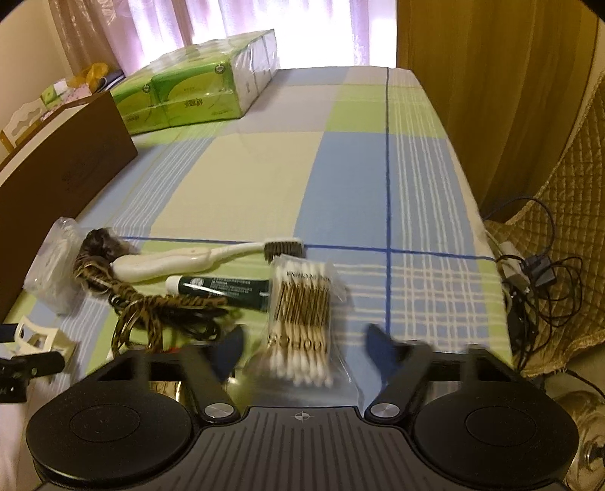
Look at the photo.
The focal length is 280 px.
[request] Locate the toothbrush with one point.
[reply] (204, 257)
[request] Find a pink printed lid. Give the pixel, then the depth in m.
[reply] no pink printed lid in this image
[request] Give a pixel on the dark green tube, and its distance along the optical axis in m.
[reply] (223, 289), 0.195 m
